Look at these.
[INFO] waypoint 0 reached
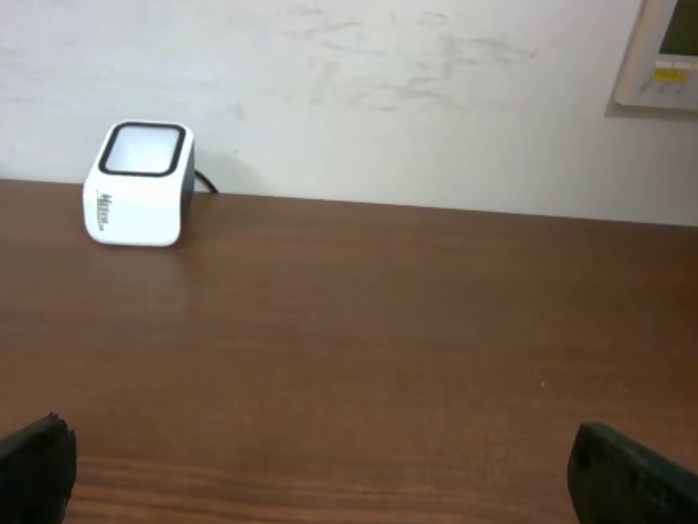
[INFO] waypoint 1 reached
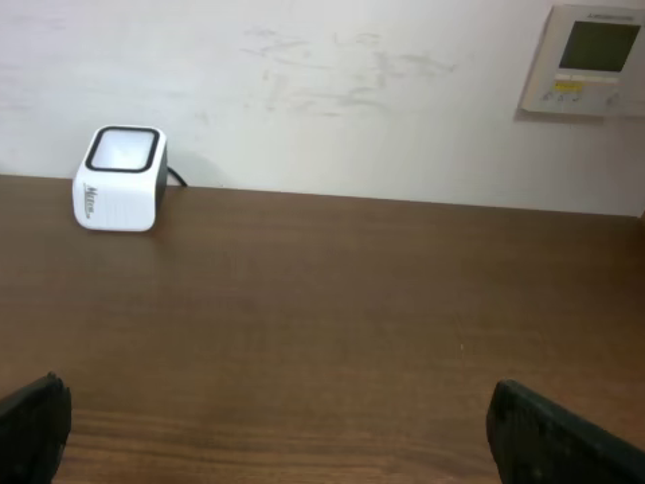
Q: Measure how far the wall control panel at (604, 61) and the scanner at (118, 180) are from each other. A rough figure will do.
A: ~62 centimetres.
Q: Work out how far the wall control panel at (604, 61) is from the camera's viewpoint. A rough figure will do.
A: ~60 centimetres.
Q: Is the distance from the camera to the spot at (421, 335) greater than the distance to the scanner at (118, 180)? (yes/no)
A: No.
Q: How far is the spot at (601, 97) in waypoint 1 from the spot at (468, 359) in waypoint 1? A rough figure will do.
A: ~46 centimetres.
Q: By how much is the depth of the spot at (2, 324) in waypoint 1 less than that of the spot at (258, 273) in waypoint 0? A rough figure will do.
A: 14 centimetres.
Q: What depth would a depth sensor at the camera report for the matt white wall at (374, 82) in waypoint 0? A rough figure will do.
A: ~57 centimetres.
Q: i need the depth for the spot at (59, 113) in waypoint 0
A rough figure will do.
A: ~57 centimetres.
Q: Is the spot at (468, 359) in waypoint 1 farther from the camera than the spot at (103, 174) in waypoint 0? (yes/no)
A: No.
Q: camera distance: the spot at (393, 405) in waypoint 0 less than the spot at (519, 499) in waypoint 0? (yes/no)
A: No.
